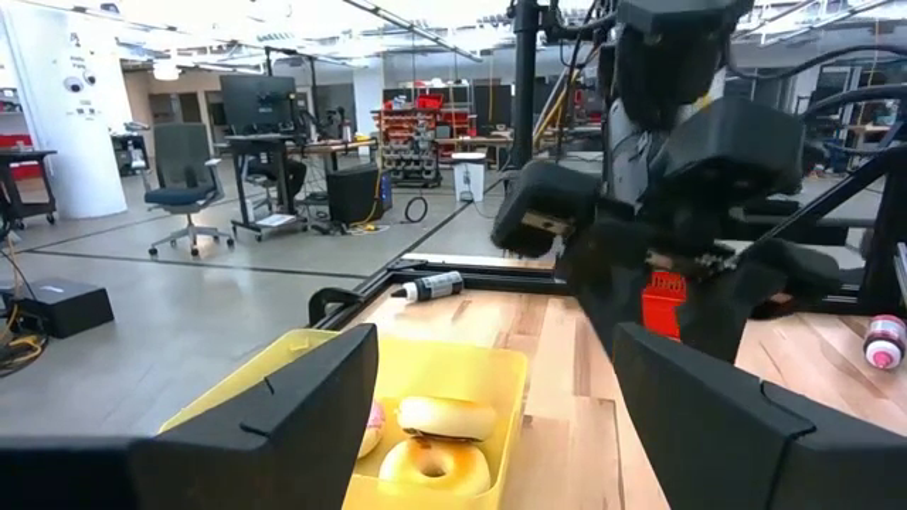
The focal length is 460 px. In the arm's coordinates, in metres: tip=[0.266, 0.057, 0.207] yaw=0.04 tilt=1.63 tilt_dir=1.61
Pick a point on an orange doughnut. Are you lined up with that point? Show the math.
Orange doughnut: at (435, 465)
Spot straight below the gripper: below the image
Gap right in the image ≈ -0.036 m
Gap up in the image ≈ 0.188 m
Image right, in the arm's axes = (cos(yaw), sin(yaw)) = (cos(0.04), sin(0.04)) = (0.999, 0.040)
Image up, in the arm's axes = (-sin(yaw), cos(yaw)) = (-0.040, 0.999)
Move = gap right * image right + gap up * image up = -0.036 * (0.999, 0.040) + 0.188 * (-0.040, 0.999) = (-0.043, 0.186) m
Target = tip + move = (0.266, 0.057) + (-0.043, 0.186) = (0.223, 0.243) m
Length of the move = sqrt((-0.043)^2 + 0.186^2) = 0.191 m
Lined up (within 0.02 m)? 0.191 >= 0.02, so no
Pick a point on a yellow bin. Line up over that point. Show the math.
Yellow bin: at (427, 369)
Spot straight below the gripper: below the image
Gap right in the image ≈ -0.050 m
Gap up in the image ≈ 0.315 m
Image right, in the arm's axes = (cos(yaw), sin(yaw)) = (cos(0.04), sin(0.04)) = (0.999, 0.040)
Image up, in the arm's axes = (-sin(yaw), cos(yaw)) = (-0.040, 0.999)
Move = gap right * image right + gap up * image up = -0.050 * (0.999, 0.040) + 0.315 * (-0.040, 0.999) = (-0.063, 0.313) m
Target = tip + move = (0.266, 0.057) + (-0.063, 0.313) = (0.203, 0.370) m
Length of the move = sqrt((-0.063)^2 + 0.313^2) = 0.319 m
Lined up before the move (within 0.02 m)? 0.319 >= 0.02, so no
